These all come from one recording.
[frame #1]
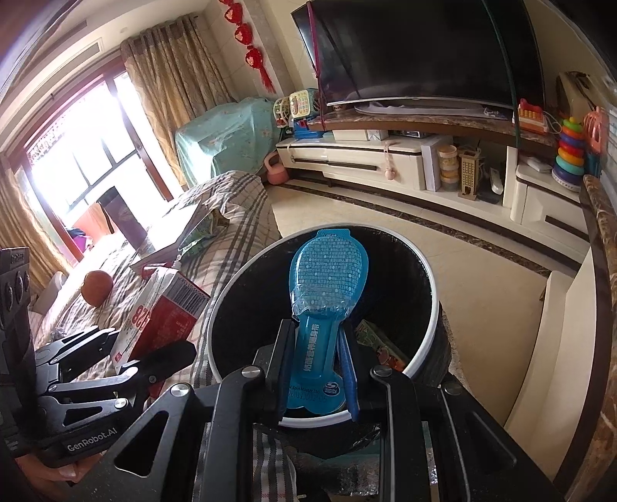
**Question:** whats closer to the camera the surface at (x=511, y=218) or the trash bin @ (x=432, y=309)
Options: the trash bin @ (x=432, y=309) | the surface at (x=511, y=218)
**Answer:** the trash bin @ (x=432, y=309)

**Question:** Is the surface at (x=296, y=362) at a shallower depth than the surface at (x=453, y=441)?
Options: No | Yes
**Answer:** No

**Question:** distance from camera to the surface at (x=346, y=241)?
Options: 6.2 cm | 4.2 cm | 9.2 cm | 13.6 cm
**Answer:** 13.6 cm

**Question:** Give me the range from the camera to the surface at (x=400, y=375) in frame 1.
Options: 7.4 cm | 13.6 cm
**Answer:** 7.4 cm

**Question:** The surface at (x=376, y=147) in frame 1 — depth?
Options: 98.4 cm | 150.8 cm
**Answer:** 98.4 cm

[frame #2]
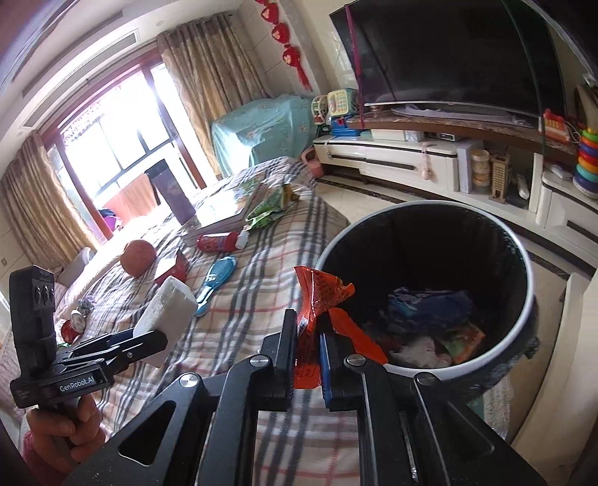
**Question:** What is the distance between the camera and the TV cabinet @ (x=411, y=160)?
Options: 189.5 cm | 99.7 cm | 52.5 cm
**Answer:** 99.7 cm

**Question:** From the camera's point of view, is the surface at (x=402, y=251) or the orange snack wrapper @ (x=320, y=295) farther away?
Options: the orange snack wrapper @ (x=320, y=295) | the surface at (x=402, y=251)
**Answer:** the surface at (x=402, y=251)

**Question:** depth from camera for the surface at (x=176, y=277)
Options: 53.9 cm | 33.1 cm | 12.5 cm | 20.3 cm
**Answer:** 33.1 cm

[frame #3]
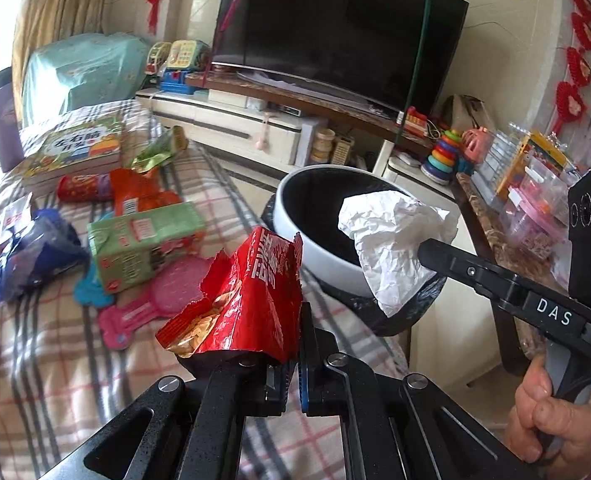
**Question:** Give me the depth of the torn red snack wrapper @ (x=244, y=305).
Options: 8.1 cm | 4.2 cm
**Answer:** 8.1 cm

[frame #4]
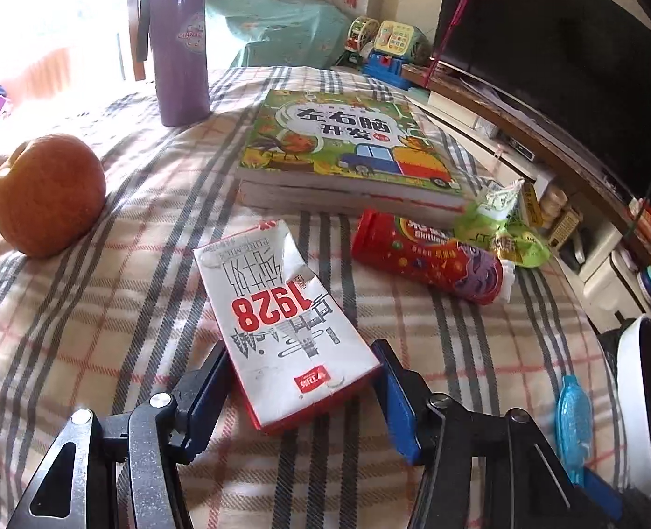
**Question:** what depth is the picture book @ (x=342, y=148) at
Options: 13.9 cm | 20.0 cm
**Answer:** 20.0 cm

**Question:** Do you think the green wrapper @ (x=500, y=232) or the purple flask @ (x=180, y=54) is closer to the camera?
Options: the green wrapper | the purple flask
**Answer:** the green wrapper

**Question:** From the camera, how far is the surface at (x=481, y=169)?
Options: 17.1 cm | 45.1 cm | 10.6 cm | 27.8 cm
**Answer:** 27.8 cm

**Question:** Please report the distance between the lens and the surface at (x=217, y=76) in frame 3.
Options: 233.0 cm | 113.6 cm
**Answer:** 113.6 cm

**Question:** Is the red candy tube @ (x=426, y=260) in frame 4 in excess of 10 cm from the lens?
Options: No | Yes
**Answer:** Yes

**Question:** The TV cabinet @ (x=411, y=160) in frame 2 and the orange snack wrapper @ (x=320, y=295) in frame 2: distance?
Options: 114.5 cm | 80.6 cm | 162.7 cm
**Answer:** 114.5 cm

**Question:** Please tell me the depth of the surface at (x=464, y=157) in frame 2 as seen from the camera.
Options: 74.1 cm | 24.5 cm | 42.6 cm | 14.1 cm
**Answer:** 74.1 cm

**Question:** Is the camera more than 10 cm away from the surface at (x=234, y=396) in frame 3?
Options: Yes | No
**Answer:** No

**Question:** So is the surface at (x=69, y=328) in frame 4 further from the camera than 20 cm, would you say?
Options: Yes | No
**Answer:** No

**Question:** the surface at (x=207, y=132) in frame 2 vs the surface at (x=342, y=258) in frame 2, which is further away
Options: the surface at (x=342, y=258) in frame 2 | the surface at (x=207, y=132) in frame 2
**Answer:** the surface at (x=207, y=132) in frame 2

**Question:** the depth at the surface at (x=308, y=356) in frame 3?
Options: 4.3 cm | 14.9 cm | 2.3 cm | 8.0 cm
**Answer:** 8.0 cm

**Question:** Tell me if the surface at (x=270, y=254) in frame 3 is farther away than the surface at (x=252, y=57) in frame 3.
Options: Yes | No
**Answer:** No

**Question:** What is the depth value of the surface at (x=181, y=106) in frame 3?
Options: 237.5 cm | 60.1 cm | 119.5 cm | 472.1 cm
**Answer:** 119.5 cm

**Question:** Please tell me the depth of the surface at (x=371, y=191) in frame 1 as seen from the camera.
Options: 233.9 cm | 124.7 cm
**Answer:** 124.7 cm

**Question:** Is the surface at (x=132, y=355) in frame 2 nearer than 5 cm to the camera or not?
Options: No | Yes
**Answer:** No

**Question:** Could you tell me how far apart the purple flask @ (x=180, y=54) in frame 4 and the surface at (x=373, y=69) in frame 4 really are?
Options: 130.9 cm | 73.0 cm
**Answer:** 130.9 cm

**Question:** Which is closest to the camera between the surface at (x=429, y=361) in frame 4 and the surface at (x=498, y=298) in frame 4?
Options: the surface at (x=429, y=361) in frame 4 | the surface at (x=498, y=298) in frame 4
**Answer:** the surface at (x=429, y=361) in frame 4

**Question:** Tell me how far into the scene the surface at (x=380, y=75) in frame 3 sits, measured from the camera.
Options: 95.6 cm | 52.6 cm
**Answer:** 95.6 cm

